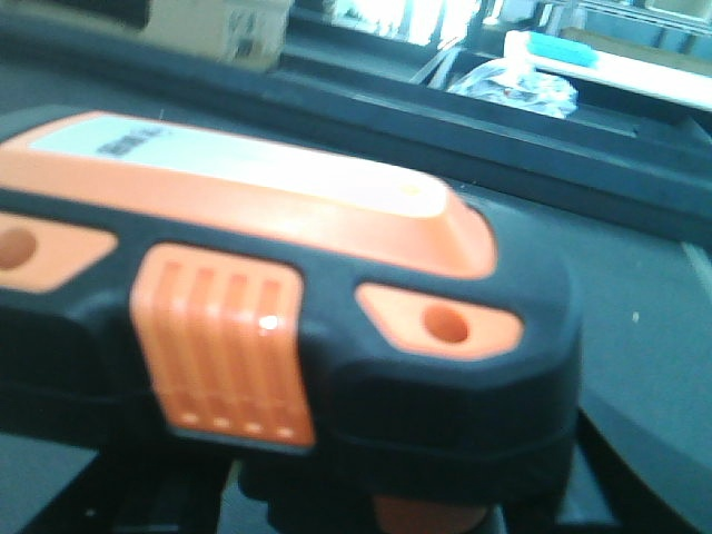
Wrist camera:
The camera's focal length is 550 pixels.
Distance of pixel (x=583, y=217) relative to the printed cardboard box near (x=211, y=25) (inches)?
About 23.2 inches.
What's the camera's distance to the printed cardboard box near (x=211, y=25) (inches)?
About 31.5 inches.
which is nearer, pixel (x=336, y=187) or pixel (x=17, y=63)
Pixel (x=336, y=187).
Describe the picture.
A black and orange plastic object with a ribbed front piece fills the foreground above a dark surface, with a cardboard box and some clear plastic wrap in the background.
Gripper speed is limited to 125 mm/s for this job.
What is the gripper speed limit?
The gripper speed limit is 125 mm/s.
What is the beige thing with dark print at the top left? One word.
Box
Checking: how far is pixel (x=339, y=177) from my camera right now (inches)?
About 3.6 inches.
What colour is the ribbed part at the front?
Bright orange
